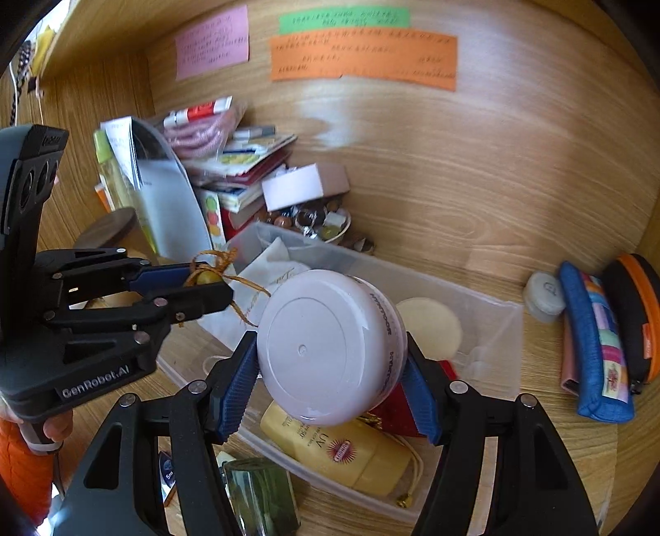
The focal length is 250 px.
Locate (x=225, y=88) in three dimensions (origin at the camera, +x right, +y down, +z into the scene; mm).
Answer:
(-138, -252, 259)

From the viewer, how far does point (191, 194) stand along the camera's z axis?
22.6cm

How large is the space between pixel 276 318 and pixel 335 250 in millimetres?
124

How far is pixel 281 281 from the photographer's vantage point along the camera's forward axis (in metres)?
0.211

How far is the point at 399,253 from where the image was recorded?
32.1 cm

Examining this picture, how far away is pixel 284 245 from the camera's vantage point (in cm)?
24.1

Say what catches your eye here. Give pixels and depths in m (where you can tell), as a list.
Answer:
- cream candle [431,326]: 0.156 m
- black-orange case [631,313]
- small white tin [545,291]: 0.224 m
- blue pouch [594,342]
- green bottle [260,495]
- round white jar [330,346]: 0.082 m

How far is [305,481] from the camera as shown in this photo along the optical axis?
138 millimetres

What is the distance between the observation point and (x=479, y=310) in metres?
0.170

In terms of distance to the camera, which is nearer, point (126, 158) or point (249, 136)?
point (126, 158)

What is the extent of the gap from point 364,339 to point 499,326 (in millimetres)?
160

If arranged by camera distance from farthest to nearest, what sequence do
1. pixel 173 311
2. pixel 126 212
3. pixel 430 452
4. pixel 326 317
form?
pixel 126 212 > pixel 430 452 > pixel 173 311 > pixel 326 317

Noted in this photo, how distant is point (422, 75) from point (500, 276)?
0.858 ft

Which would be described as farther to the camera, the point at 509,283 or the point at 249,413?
the point at 509,283

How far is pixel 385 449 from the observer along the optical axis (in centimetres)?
13.3

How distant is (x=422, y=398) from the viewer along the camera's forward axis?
7.4cm

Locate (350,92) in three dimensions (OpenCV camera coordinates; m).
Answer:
(0.025, -0.194, 0.221)

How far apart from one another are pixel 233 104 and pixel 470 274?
359 mm
